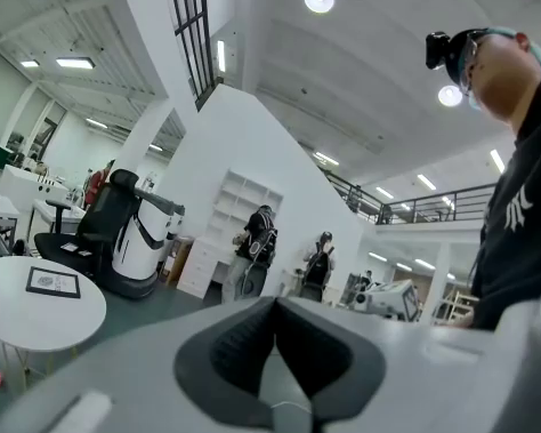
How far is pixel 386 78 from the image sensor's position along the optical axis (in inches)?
132.23

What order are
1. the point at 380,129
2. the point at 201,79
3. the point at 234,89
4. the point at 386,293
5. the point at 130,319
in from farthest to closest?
1. the point at 380,129
2. the point at 234,89
3. the point at 201,79
4. the point at 130,319
5. the point at 386,293

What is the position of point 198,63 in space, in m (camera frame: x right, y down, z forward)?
(-1.245, -2.609, 2.200)

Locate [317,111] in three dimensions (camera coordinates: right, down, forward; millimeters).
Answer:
(1790, -3956, 5731)

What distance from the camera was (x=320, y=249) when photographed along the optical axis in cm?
219.0

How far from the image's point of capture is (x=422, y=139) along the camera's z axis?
452.9 cm

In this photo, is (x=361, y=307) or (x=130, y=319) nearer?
(x=361, y=307)

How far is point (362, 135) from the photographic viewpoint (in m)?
5.89

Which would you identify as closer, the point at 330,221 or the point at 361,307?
the point at 361,307

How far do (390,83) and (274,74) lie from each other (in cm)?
366.2

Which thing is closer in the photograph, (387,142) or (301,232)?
(301,232)

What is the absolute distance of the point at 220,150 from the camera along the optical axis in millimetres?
2865

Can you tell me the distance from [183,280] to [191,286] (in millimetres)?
134

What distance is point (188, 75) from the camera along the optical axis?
2.23 metres

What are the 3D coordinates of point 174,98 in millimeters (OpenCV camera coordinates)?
(-1397, -1691, 1987)

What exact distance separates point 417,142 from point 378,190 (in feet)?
11.43

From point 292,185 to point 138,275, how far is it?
8.728 ft

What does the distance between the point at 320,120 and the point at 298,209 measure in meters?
4.92

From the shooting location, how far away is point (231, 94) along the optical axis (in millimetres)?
3011

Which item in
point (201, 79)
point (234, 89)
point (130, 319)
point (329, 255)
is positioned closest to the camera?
point (130, 319)

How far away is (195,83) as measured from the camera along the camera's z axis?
253.3 cm

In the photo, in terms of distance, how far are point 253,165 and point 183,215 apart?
4.806 ft

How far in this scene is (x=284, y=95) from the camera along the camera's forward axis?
5.54 metres
